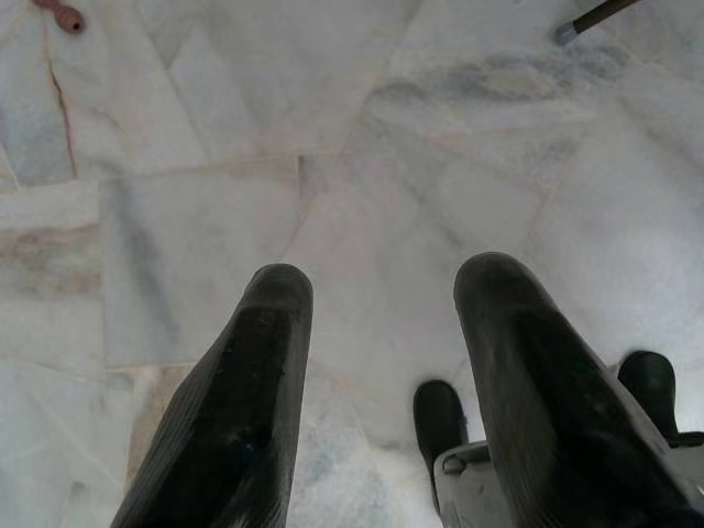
- pixel <76, 19> range from camera: 0.778 m
- depth to pixel <31, 409>: 0.714 m
- range to pixel <680, 234>: 0.633 m
